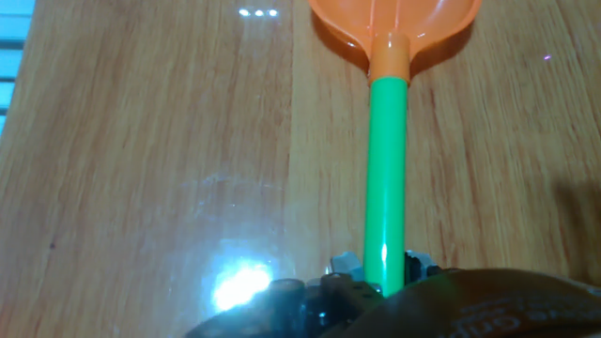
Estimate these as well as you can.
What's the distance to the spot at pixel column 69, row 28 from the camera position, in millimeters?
265 mm, roughly.
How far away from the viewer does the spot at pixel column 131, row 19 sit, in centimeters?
Roughly 26.8 cm.
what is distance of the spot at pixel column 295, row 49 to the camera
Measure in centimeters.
The depth is 26.2 cm.
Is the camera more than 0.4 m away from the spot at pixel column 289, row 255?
No.
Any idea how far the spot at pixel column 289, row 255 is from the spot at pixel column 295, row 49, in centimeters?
About 12.6 cm.
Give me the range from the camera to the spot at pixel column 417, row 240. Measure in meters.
I'd say 0.225 m.
